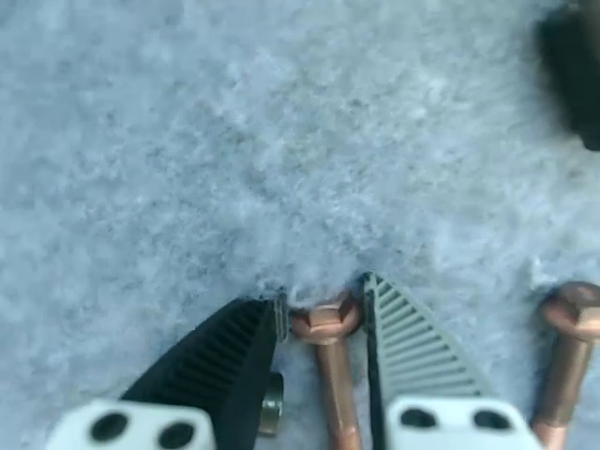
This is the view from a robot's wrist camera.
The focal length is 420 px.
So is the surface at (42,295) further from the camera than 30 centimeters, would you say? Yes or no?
no
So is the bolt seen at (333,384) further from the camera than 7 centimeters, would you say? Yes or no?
yes
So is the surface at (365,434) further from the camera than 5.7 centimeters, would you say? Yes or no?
yes
